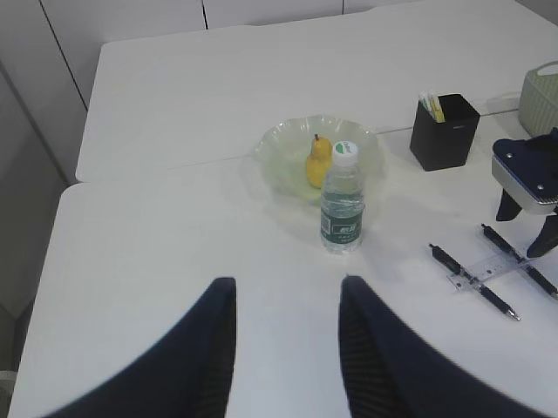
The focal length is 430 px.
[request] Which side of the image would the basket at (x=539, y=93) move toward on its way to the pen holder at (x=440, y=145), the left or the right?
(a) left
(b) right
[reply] (a)
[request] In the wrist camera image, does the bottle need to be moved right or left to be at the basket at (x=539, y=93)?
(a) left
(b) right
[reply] (b)
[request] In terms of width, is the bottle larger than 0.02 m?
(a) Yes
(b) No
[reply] (a)
